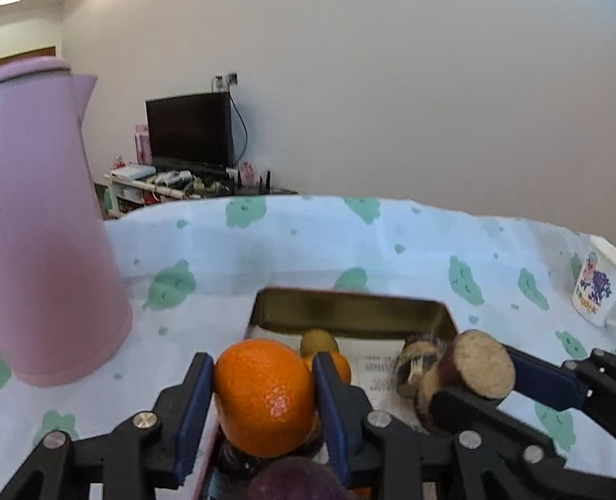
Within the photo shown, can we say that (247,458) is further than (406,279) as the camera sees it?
No

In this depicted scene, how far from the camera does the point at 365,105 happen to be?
1.28 m

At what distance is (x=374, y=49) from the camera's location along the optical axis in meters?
1.14

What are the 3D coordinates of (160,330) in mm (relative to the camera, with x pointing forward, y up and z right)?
(232, -66, -122)

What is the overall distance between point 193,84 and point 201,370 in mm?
2053

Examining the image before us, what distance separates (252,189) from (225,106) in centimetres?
48.9

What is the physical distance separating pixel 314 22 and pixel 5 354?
5.287ft

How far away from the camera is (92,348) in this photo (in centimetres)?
18.3

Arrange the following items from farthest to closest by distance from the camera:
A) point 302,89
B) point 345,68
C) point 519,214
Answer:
point 302,89
point 345,68
point 519,214

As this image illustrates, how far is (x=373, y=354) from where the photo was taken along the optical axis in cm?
23.2

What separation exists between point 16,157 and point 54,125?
0.03 metres

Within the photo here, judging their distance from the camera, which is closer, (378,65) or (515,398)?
(515,398)

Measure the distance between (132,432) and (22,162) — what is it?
16.6 centimetres

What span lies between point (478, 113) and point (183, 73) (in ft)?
5.67

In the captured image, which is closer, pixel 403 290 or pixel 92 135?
pixel 403 290

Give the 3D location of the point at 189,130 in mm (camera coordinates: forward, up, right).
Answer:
(1665, 730, -679)

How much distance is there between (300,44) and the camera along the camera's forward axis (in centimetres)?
128.8

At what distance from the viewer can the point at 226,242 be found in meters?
0.31

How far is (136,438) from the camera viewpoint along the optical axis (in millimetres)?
58

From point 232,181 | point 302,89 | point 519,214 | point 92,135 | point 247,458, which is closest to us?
point 247,458

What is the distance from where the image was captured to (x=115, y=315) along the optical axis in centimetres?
20.9

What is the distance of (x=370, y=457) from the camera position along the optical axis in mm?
65

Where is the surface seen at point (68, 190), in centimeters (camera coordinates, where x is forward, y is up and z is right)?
(15.6, 4.4, -15.3)
